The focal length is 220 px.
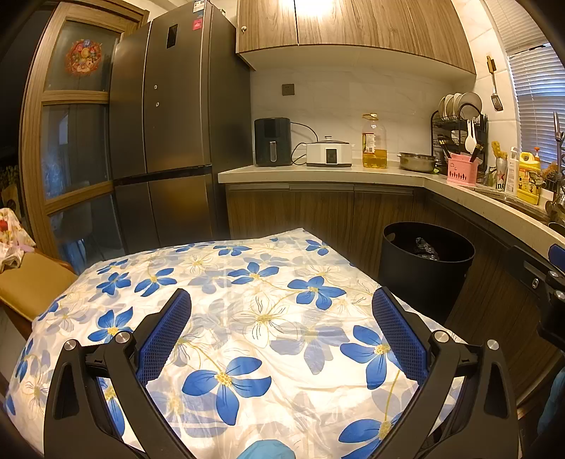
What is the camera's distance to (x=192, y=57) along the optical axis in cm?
68.8

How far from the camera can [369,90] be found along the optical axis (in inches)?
46.35

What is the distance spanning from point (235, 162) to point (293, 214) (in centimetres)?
48.4

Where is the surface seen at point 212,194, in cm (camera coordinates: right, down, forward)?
(-31.7, -16.7, 96.0)

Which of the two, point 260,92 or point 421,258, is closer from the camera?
point 421,258

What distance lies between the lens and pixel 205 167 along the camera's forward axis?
2.968ft

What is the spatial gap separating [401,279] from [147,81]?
4.269ft

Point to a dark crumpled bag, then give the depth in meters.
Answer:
(425,247), 0.376 meters

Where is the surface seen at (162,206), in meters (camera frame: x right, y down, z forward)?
(-0.599, -0.122, 0.981)

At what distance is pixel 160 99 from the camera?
2.565ft

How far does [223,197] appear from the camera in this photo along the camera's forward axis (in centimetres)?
105.0

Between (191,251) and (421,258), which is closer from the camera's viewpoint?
(421,258)

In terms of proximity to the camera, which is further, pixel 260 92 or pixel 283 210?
pixel 260 92

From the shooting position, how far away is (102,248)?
1.06 meters

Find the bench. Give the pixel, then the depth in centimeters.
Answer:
[247,283], 39.3 centimeters

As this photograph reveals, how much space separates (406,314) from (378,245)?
1.00 metres

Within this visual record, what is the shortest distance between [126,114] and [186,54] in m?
0.47

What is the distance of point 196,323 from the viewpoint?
290 millimetres

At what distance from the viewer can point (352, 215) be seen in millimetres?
961
